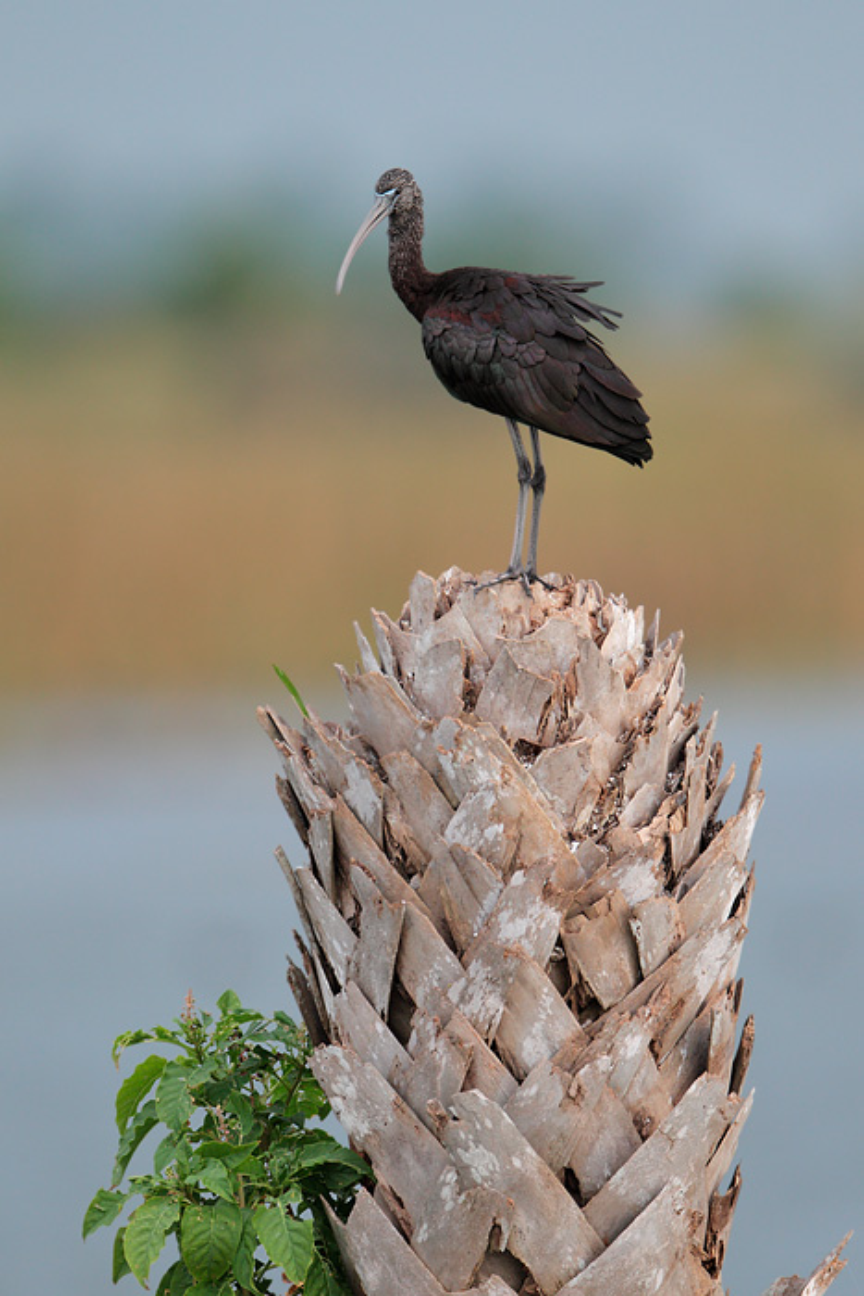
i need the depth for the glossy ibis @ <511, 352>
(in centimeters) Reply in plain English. The glossy ibis @ <511, 352> appears at a camera distance of 215.6cm.
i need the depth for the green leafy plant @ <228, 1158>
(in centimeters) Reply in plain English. The green leafy plant @ <228, 1158> appears at a camera distance of 186.6cm.
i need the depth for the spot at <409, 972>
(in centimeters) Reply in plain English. The spot at <409, 972> appears at a camera distance of 181.0cm.
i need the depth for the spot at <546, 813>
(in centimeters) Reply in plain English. The spot at <546, 813> appears at a camera distance of 181.7cm.
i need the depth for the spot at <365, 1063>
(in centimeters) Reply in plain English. The spot at <365, 1063> appears at a camera distance of 179.9cm.
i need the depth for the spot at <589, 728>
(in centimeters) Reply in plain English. The spot at <589, 728> appears at a camera distance of 186.6cm.
